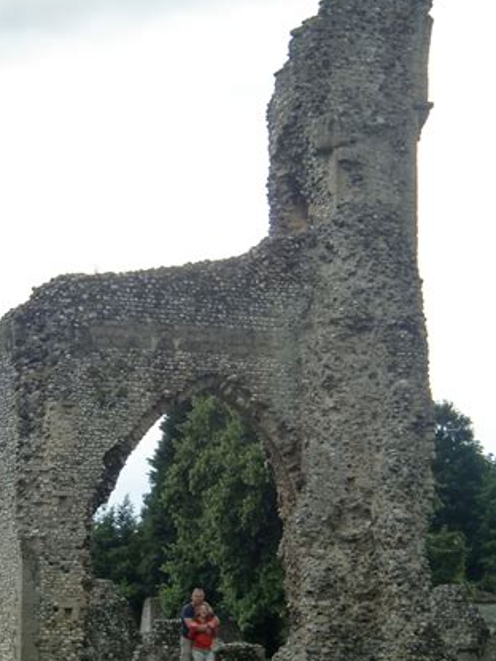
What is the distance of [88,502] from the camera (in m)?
17.3

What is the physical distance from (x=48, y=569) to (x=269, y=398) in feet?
12.4

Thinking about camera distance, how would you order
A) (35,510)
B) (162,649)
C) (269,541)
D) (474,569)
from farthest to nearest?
(474,569) → (269,541) → (162,649) → (35,510)

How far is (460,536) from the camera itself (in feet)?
183

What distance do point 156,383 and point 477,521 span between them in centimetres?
4626

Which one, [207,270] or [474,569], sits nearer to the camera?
[207,270]

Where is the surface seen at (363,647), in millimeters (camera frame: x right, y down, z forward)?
(1444, 3970, 18222)

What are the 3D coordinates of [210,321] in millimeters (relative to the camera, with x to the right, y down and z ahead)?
(-474, -110, 18558)

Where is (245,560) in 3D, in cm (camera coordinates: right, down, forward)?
(-6, 556, 3530)

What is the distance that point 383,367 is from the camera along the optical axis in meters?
18.8

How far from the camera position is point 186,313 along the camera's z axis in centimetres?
1838

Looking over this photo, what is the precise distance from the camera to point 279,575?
34485mm

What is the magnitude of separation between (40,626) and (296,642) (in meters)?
3.38

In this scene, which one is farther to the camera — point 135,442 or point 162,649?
point 162,649

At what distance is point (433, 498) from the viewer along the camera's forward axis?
18661 millimetres

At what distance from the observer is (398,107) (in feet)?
64.7

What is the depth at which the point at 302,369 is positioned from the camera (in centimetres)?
1909

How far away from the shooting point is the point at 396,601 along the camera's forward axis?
59.1 ft

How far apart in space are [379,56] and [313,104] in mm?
1080

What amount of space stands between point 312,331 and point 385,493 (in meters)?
2.33

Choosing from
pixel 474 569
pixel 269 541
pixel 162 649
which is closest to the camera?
pixel 162 649

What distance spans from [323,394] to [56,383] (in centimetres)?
354

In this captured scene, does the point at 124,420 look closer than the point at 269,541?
Yes
